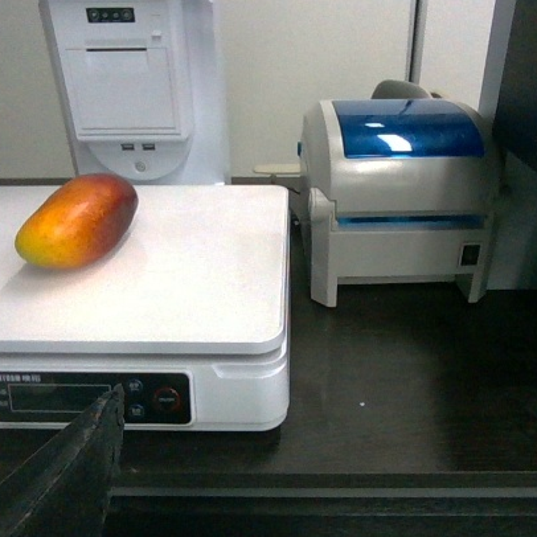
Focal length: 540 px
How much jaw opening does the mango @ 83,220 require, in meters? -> My estimate is 0.06 m.
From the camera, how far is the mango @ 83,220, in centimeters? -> Depth: 39 cm.
